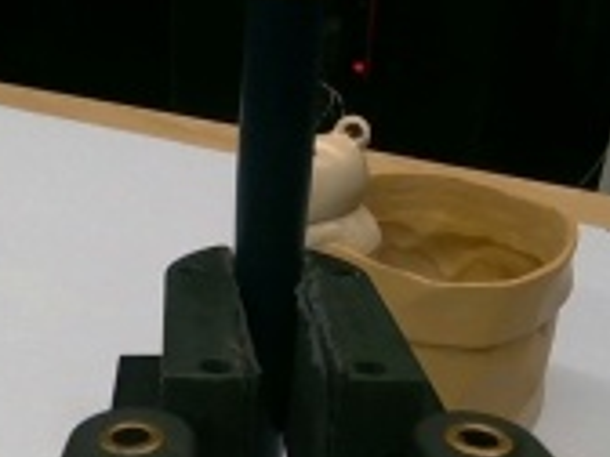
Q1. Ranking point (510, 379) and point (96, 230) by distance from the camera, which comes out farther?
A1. point (96, 230)

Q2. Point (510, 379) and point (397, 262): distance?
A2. 63 mm

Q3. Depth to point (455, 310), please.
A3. 202 mm

